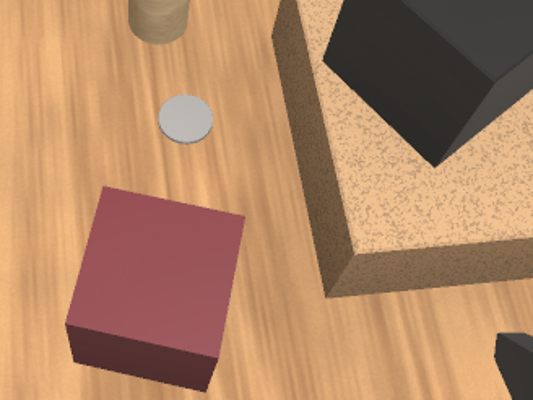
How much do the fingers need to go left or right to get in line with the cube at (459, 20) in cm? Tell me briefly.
Maybe 6.3 centimetres to the right.

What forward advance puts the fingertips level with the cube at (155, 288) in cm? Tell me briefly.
Still 8.7 centimetres.

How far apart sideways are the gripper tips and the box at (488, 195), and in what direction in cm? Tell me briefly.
8.2 centimetres to the right to line up with the box at (488, 195).

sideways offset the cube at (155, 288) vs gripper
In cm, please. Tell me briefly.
Should be 1.2 centimetres to the left.

